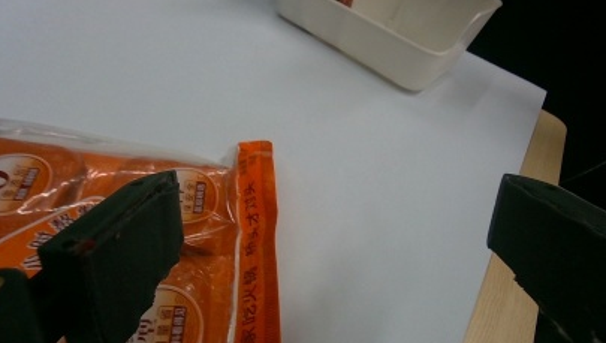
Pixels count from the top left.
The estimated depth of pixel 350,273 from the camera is 18.9cm.
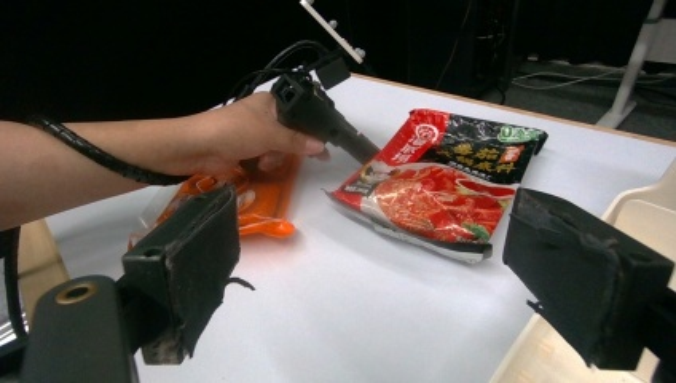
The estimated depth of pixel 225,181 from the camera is 38.9cm.
